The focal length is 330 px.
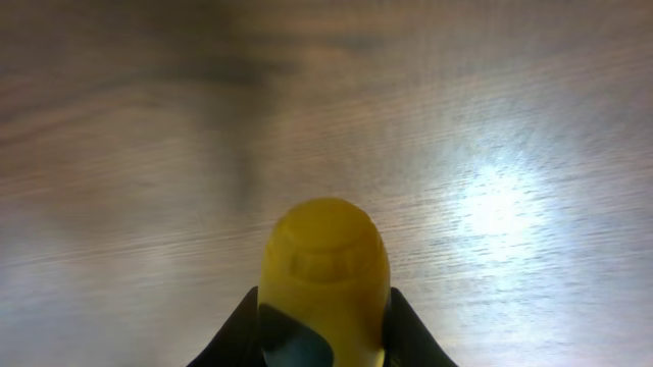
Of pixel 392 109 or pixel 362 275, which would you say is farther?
pixel 392 109

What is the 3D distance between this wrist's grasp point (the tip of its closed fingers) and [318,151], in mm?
74

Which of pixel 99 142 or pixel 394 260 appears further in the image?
pixel 394 260

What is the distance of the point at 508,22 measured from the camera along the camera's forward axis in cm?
11.9

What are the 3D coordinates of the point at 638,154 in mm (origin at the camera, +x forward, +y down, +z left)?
(141, -12, -135)

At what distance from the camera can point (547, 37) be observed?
121 mm

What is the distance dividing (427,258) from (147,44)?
0.165m

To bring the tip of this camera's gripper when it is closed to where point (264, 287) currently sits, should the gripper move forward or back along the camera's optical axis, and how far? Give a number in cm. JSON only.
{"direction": "back", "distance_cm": 1.8}

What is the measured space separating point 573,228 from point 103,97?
0.751ft

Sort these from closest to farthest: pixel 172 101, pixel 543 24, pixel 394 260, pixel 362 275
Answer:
1. pixel 362 275
2. pixel 543 24
3. pixel 172 101
4. pixel 394 260

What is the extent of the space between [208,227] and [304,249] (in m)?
0.122

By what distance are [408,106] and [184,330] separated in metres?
0.207

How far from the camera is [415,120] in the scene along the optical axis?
140mm

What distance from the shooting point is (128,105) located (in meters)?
0.145

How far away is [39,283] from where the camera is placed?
0.211 meters

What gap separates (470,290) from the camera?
0.188 metres

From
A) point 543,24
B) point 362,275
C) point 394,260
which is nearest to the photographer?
point 362,275

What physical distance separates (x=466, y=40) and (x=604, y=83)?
5.8 centimetres

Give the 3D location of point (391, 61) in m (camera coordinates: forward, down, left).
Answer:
(0.129, -0.047, -0.026)

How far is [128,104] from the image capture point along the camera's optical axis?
14.5 centimetres

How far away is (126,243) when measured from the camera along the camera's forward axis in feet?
0.615

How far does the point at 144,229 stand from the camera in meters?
0.182

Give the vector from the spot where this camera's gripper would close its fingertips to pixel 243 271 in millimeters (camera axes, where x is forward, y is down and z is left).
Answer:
(98, 17, 46)

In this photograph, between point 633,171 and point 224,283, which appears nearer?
point 633,171

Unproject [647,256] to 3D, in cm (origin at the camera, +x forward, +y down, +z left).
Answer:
(16.8, 3.8, -16.5)

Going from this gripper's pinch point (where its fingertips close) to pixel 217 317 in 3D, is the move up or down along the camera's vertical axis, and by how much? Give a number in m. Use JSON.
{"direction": "down", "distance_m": 0.054}

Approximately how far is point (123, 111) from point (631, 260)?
0.850 feet
